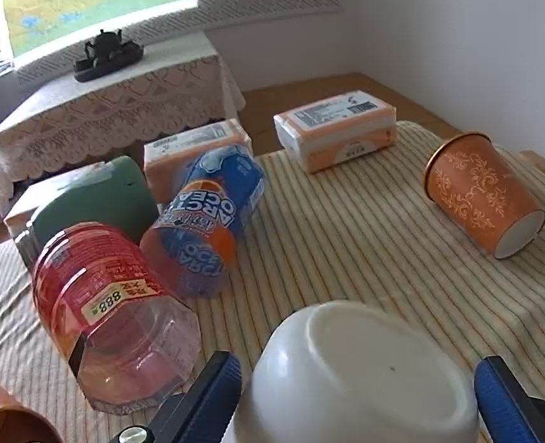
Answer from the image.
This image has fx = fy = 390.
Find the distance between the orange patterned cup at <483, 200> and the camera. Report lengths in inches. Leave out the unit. 9.6
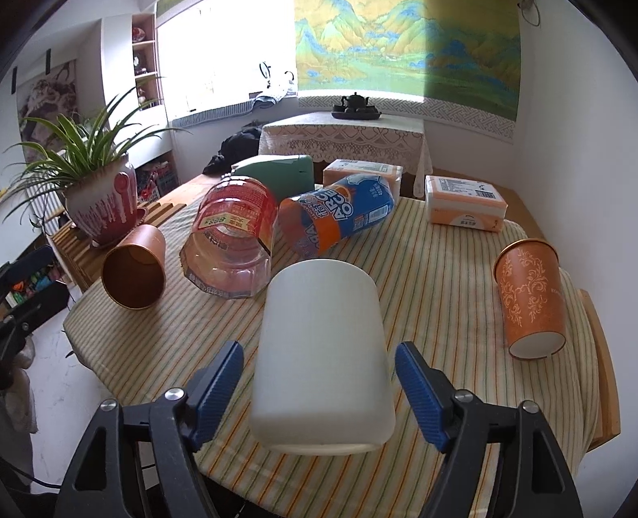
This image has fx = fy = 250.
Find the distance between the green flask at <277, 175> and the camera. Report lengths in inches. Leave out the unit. 11.6
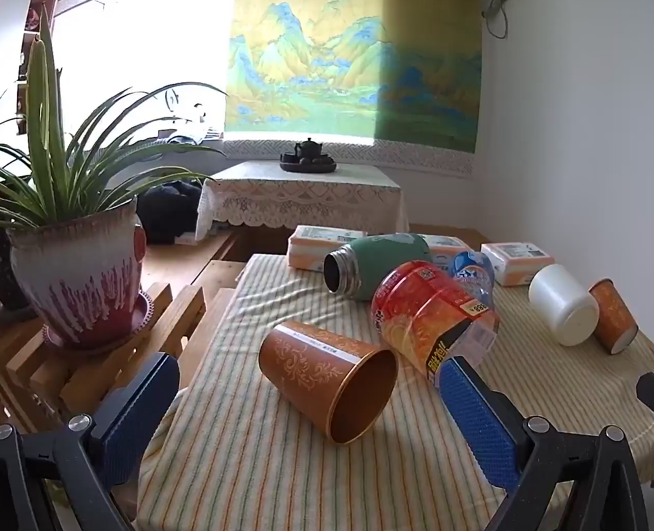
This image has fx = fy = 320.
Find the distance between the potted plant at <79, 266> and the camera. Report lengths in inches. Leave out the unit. 8.4
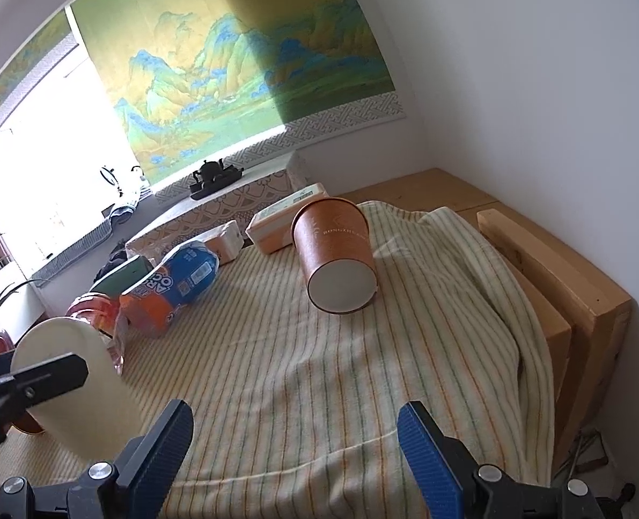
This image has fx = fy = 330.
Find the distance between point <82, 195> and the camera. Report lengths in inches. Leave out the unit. 93.0
